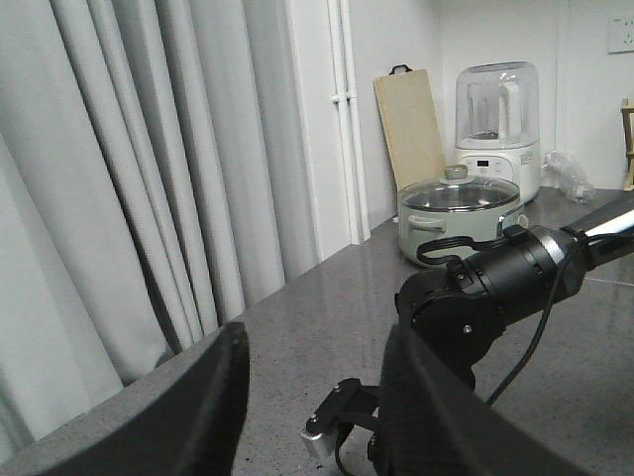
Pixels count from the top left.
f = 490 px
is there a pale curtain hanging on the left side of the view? Yes, a pale curtain hangs on the left.
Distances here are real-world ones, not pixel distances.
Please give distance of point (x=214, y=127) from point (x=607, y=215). About 64.7 cm.
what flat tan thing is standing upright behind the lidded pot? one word Board
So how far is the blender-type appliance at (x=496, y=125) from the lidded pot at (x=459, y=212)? About 50.6 cm.
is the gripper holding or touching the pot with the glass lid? No, not touching it
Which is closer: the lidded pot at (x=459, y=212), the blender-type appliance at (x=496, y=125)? The lidded pot.
